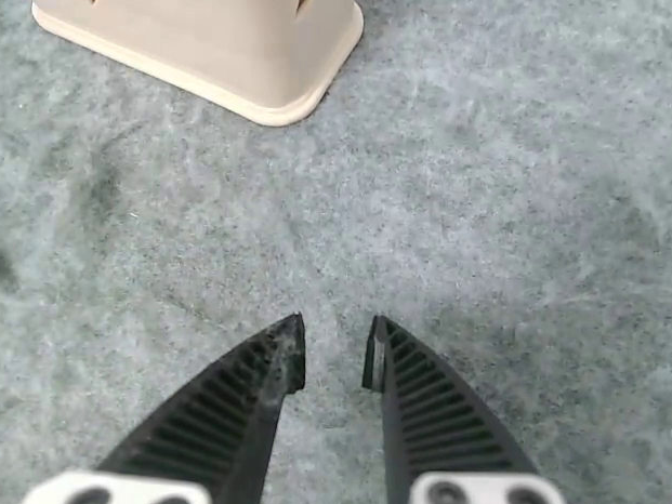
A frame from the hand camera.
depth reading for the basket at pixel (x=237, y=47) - 6.5 inches.
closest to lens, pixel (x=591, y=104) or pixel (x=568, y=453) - Pixel (x=568, y=453).
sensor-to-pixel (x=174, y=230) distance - 7.1 inches.
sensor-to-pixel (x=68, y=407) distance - 6.3 inches.
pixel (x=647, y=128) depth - 7.3 inches.
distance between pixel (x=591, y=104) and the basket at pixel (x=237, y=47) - 5.4 inches.
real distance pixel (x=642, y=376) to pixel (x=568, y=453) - 1.4 inches.
